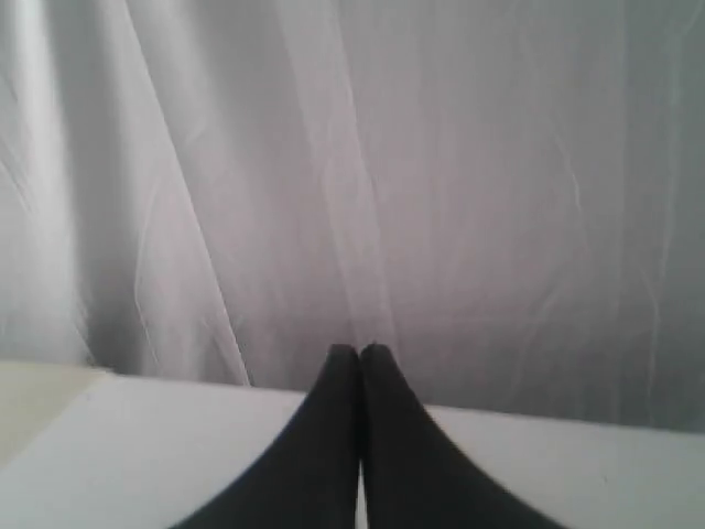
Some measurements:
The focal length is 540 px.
The range from the camera to the spot at column 655, row 354 is six hundred seventeen millimetres.
The curtain at column 386, row 164 lies at a distance from the table at column 132, row 440 of about four hundred fifty-five millimetres.
The camera is separated from the curtain at column 386, row 164 by five hundred ninety-five millimetres.
In this image, the spot at column 147, row 271 is behind the spot at column 433, row 104 by roughly two hundred sixty-one millimetres.
The range offset of the spot at column 83, row 249 beyond the table at column 132, row 440 is one hundred sixty-two millimetres.
